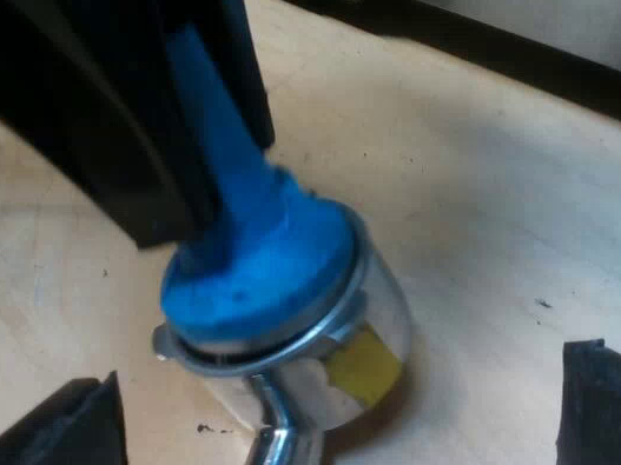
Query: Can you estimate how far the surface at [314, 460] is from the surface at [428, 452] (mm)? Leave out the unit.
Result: 33
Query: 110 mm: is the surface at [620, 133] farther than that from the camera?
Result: yes
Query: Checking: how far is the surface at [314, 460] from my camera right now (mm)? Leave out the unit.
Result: 174
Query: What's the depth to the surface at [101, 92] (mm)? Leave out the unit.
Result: 130
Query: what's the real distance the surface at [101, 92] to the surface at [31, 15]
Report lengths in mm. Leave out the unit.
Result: 18
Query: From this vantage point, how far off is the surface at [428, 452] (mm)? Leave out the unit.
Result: 188
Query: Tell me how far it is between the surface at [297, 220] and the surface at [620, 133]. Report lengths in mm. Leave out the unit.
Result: 142
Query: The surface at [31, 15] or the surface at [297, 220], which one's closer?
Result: surface at [31, 15]
